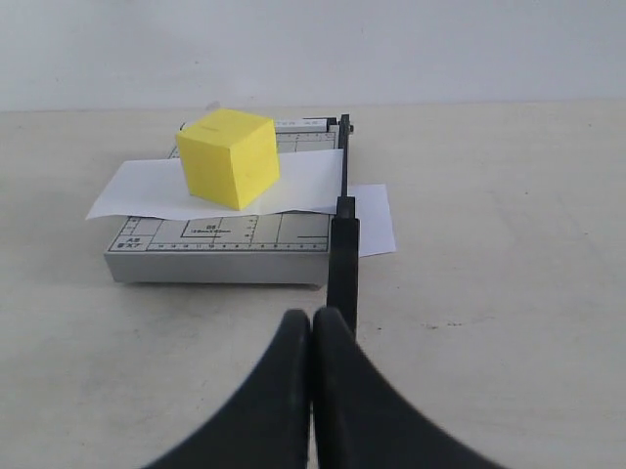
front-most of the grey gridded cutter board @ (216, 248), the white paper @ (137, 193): the grey gridded cutter board
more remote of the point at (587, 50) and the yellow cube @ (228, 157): the point at (587, 50)
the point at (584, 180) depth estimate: 48cm
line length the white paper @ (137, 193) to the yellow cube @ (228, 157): 11cm
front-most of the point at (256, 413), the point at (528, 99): the point at (256, 413)
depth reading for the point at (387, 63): 62cm
